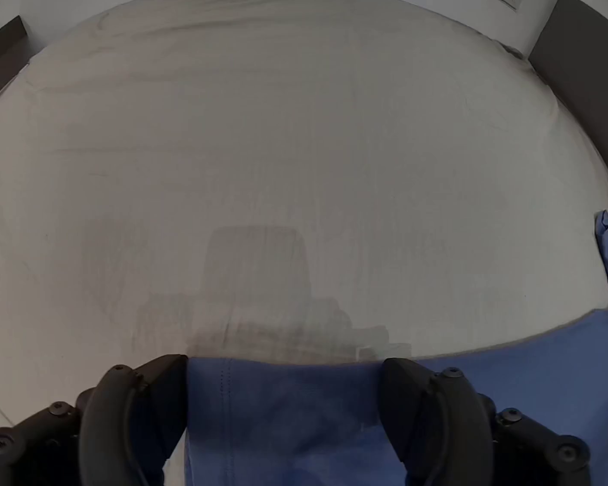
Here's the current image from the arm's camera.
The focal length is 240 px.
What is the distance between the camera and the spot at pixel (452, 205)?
about 0.144 m
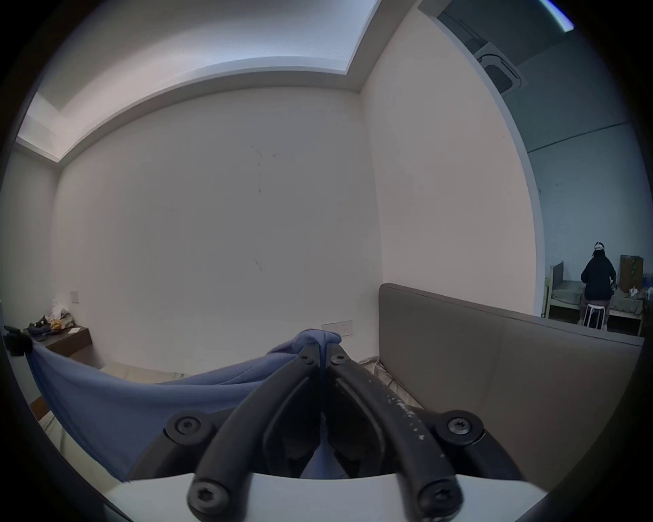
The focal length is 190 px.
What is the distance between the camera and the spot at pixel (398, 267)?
about 0.935 m
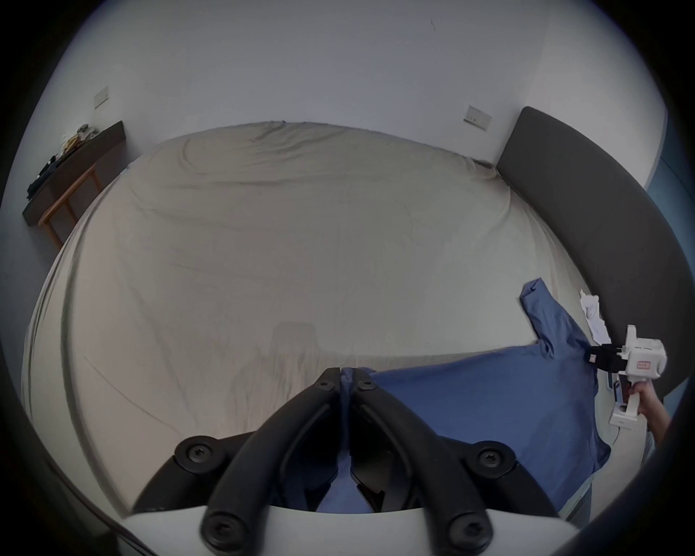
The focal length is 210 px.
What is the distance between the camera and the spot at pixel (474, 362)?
about 0.230 m
